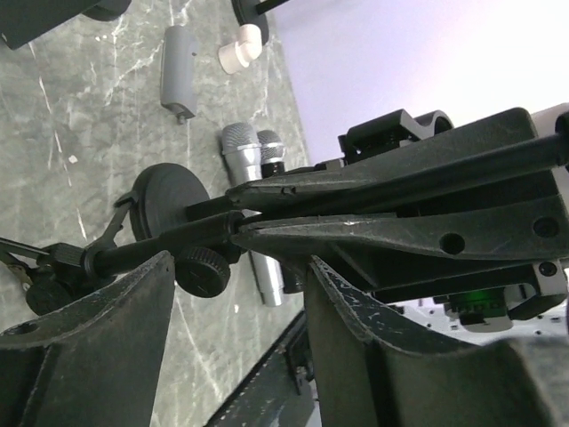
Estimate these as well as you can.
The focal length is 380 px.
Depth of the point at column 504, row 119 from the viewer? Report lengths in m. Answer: about 0.16 m
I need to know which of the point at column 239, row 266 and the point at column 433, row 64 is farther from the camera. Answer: the point at column 433, row 64
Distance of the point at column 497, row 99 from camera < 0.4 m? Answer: no
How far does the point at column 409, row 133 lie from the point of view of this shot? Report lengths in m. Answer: about 0.25 m
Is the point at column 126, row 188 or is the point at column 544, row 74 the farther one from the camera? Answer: the point at column 544, row 74
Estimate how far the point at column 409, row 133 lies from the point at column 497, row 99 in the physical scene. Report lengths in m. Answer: about 0.58 m
